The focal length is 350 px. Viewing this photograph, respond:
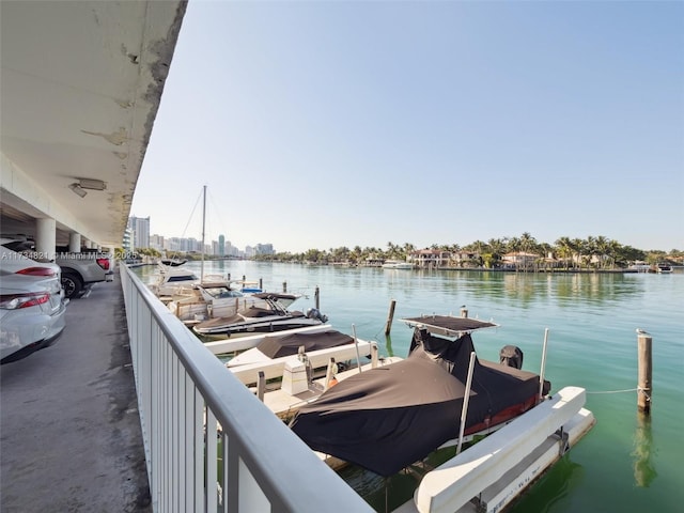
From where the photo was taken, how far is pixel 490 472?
4.45 meters

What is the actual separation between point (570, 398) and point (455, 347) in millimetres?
2508

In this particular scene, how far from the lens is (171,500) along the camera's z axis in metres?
1.48

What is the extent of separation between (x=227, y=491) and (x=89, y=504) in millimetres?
1877

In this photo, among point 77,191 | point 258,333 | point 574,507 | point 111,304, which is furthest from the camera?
point 258,333

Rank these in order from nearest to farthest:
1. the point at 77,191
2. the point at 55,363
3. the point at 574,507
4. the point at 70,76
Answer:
the point at 70,76, the point at 55,363, the point at 574,507, the point at 77,191

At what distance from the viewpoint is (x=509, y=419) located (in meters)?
5.98

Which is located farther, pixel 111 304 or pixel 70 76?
pixel 111 304

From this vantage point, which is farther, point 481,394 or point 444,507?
point 481,394

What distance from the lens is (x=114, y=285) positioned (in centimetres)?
1388

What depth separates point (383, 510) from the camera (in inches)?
195

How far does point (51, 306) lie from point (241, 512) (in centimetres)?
438

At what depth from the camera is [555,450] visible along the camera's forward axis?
590 centimetres

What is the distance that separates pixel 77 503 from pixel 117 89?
2994 mm

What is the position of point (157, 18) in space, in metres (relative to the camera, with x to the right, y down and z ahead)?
(-1.12, -1.44, 2.14)

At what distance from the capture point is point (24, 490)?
2.11 meters

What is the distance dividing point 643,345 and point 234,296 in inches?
570

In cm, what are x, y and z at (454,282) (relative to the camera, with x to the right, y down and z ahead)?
(1588, 369, 4966)

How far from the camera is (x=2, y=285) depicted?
336 cm

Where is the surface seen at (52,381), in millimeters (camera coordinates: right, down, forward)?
(-3095, 1333, 3773)

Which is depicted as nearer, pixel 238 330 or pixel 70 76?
pixel 70 76

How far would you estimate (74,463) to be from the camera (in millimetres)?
2371

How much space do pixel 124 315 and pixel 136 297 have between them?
4.90 meters
